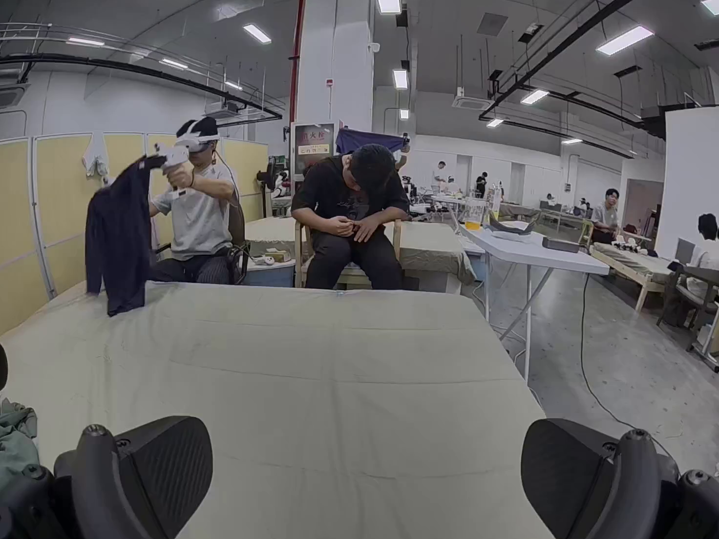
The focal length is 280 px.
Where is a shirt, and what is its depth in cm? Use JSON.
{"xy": [323, 190], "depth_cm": 134.6}
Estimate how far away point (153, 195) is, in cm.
168.7
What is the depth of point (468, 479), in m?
0.34
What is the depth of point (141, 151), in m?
1.48
